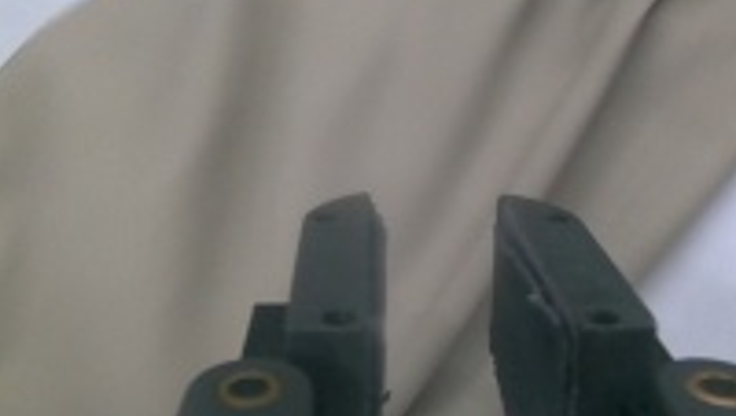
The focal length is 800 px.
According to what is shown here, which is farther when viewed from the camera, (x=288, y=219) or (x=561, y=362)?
(x=288, y=219)

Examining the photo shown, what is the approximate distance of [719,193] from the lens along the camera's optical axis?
15.4 cm

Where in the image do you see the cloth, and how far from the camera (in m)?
(414,12), 0.175 m

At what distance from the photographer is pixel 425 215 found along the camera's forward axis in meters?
0.15

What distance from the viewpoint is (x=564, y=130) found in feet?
0.53

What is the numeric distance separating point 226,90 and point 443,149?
0.05m

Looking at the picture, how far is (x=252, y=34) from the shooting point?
0.18 meters

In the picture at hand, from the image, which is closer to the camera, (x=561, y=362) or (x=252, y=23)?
(x=561, y=362)

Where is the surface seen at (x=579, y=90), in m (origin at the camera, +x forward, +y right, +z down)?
(0.166, 0.044, -0.024)

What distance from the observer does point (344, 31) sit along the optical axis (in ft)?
0.58

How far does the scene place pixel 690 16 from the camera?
176 millimetres

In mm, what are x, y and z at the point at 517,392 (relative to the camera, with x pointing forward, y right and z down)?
(86, 16, 20)

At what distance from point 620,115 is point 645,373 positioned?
104mm

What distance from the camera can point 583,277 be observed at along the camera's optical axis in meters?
0.08

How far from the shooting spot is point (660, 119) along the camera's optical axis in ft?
0.54

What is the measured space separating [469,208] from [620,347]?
0.08 metres

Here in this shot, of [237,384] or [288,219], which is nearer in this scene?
[237,384]

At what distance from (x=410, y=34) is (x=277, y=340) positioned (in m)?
0.11
